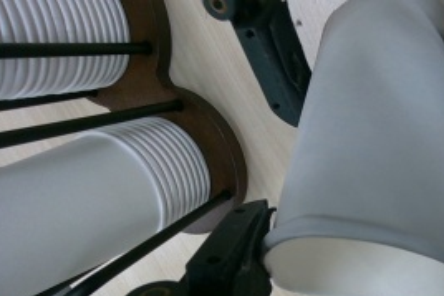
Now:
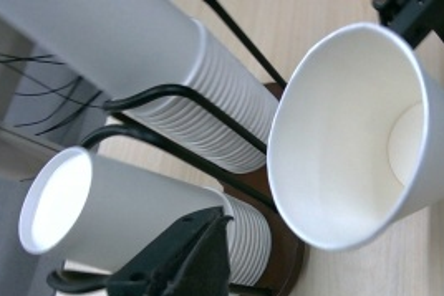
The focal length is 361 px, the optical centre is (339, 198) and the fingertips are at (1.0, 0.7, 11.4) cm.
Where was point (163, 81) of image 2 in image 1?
out of view
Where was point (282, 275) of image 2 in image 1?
[229, 171]
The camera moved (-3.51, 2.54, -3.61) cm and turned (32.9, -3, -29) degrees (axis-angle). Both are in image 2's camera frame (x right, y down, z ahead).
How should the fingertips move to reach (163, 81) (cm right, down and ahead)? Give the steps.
In image 1: out of view, so can't triangulate
Depth by eye ≈ 20.3 cm
Right of the camera ≈ -10.0 cm
Down from the camera ≈ -6.7 cm
From the fingertips = (right, down, depth) − fingertips = (-10.0, -6.7, 20.3) − (1.0, 0.7, 11.4) = (-11.0, -7.4, 8.9) cm
Between the fingers? no
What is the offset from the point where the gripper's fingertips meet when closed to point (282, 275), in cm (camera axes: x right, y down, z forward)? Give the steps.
In image 1: (229, 171)
Lens distortion: small
Corrected for the turn = (229, 171) rotated by (-32.9, 3, 29) degrees = (215, 330)
Disparity in x = 215 − 282 = -67 px
Pixels from centre = 215 − 339 = -124 px
Depth = (focal length × move right − pixels from centre × move ahead) / disparity = (361 × (-3.51) − (-124) × (-3.61)) / (-67) = (-1267.11 − 447.64) / (-67) = -1714.75 / (-67) = 25.6 cm
Right of the camera = (x − centre x) × depth / focal length = (282 − 339) × 25.6 / 361 = -4.0 cm
Down from the camera = (y − centre y) × depth / focal length = (275 − 198) × 25.6 / 361 = 5.5 cm
From the fingertips = (right, down, depth) − fingertips = (-4.0, 5.5, 25.6) − (1.0, 0.7, 11.4) = (-5.0, 4.8, 14.2) cm
Between the fingers? no
